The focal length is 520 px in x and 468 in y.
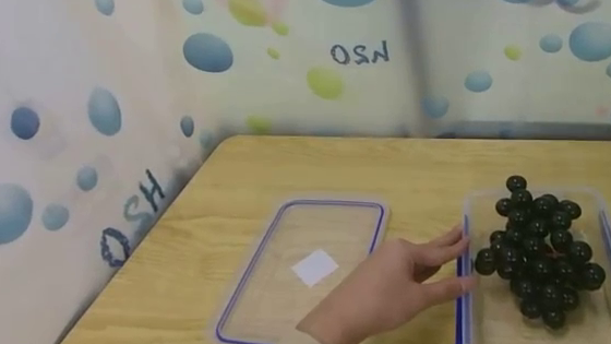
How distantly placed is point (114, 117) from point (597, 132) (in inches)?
24.15

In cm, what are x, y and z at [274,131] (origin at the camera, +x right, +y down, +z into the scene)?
(-4.6, -6.9, 82.8)

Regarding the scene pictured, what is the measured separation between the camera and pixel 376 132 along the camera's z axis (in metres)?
0.763

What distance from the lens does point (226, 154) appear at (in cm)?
81.1

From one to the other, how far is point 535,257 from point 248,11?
477 mm

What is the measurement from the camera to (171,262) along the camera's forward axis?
2.201 feet

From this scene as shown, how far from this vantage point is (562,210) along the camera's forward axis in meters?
0.482

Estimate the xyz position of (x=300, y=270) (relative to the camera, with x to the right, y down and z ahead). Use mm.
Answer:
(-2, 117, 605)

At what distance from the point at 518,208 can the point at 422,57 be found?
261 mm

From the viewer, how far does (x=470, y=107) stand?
27.16 inches

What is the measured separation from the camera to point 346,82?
2.309 ft

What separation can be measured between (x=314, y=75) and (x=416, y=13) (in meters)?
0.183

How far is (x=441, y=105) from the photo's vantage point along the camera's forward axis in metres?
0.693

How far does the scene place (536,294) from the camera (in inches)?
17.94

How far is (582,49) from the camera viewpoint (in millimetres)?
568

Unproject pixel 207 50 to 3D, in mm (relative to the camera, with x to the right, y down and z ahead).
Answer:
(-133, -186, 737)
